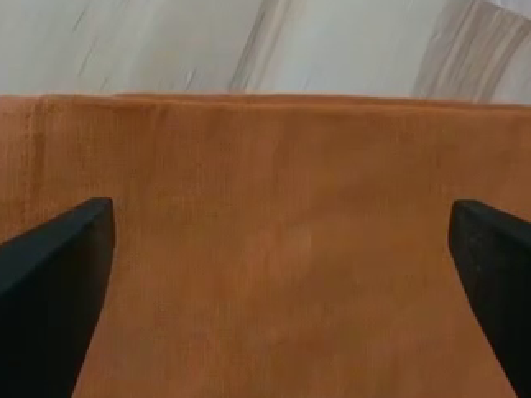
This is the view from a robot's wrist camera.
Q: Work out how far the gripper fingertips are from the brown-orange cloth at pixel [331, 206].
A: The brown-orange cloth at pixel [331, 206] is 0.055 m away.
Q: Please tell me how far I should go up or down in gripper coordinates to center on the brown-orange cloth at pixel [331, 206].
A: The gripper's vertical error to the brown-orange cloth at pixel [331, 206], expressed in its own frame, is 0.022 m down.
